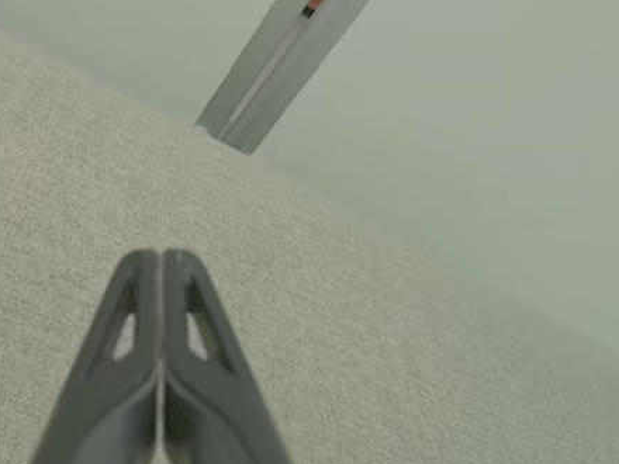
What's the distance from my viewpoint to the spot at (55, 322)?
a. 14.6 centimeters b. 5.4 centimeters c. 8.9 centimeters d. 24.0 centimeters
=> d. 24.0 centimeters
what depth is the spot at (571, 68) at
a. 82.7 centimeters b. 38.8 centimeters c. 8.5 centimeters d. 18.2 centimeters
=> a. 82.7 centimeters
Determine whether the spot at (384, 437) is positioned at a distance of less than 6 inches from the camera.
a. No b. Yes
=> a. No
